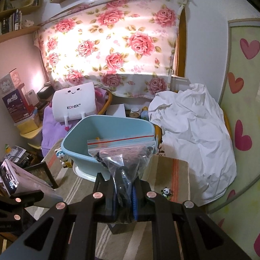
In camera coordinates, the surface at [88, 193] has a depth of 422 mm.
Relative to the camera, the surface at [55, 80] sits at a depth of 1141 mm.
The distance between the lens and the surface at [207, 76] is 834 mm.
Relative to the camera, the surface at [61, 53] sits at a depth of 941 mm.
